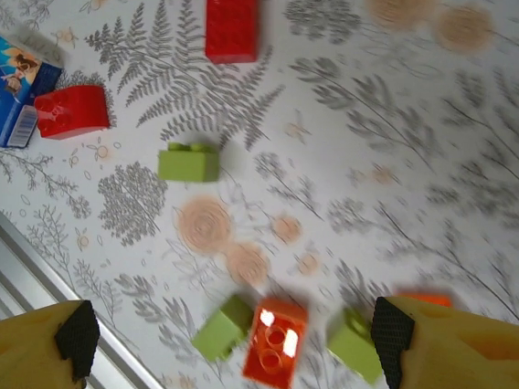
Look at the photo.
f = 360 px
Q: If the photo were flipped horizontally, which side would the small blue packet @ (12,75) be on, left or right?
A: right
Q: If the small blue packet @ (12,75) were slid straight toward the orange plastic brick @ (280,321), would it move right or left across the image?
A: right
